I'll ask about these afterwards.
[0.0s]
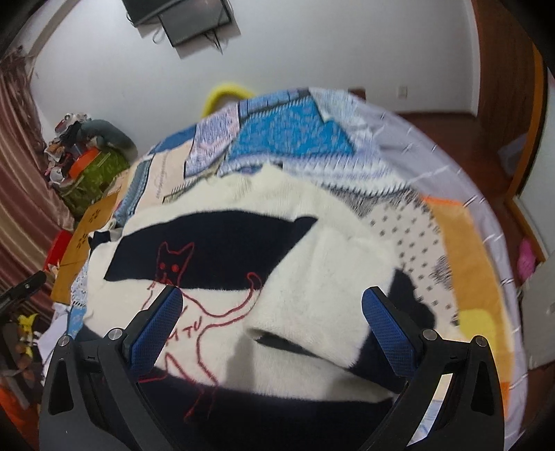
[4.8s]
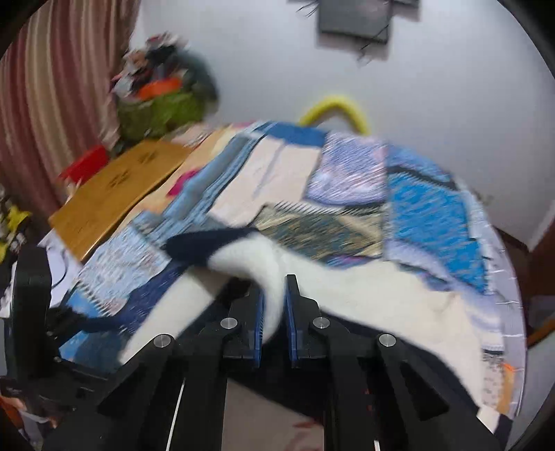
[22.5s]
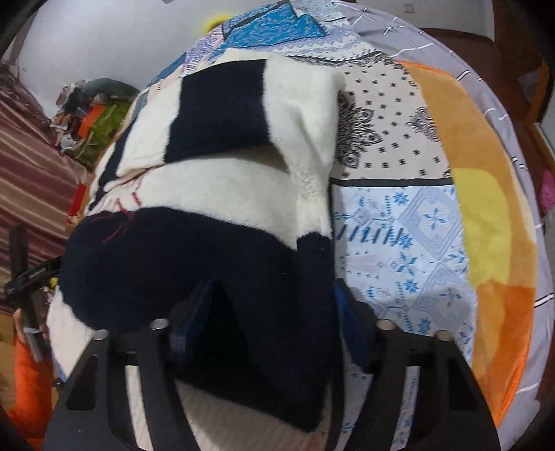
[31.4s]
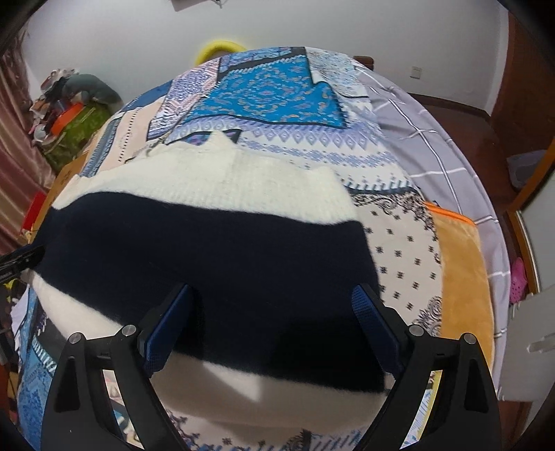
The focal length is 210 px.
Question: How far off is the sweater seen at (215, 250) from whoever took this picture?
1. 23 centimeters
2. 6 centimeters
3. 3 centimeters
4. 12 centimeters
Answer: 4. 12 centimeters

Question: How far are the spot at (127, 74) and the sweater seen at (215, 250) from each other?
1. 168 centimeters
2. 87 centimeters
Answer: 1. 168 centimeters

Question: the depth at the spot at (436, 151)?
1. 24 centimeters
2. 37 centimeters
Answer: 1. 24 centimeters

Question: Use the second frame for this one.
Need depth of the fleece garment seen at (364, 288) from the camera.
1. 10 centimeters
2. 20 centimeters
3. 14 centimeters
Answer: 2. 20 centimeters

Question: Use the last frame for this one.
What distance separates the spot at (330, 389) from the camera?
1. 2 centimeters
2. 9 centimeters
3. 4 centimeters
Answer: 2. 9 centimeters

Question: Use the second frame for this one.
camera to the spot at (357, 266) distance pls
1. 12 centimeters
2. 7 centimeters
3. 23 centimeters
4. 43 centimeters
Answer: 3. 23 centimeters

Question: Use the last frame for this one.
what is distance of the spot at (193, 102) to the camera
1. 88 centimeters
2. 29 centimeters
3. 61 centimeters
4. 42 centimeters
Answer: 4. 42 centimeters

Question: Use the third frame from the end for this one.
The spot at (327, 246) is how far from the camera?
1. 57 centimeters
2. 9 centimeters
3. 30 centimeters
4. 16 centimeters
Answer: 3. 30 centimeters

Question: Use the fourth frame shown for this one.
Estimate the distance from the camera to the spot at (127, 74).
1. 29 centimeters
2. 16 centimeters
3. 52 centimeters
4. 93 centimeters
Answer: 4. 93 centimeters

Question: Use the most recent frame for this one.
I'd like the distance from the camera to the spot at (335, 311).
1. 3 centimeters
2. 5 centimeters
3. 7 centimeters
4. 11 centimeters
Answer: 4. 11 centimeters

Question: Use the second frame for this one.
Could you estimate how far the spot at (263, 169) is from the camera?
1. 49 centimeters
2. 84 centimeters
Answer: 1. 49 centimeters

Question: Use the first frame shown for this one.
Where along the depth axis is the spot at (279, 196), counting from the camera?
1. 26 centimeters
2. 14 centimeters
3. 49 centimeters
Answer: 1. 26 centimeters

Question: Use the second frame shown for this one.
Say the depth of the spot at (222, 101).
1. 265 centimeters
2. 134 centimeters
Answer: 2. 134 centimeters

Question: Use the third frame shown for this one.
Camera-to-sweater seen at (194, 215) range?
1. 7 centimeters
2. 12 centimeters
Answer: 2. 12 centimeters

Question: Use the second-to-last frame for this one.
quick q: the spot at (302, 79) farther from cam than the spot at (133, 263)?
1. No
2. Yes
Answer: 2. Yes

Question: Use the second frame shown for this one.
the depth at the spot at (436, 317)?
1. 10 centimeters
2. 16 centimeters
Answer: 2. 16 centimeters

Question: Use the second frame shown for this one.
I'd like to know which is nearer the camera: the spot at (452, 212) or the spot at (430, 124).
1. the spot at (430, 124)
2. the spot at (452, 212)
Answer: 2. the spot at (452, 212)

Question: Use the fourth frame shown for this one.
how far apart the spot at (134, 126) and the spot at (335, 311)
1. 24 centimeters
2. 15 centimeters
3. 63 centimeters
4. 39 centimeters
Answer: 3. 63 centimeters

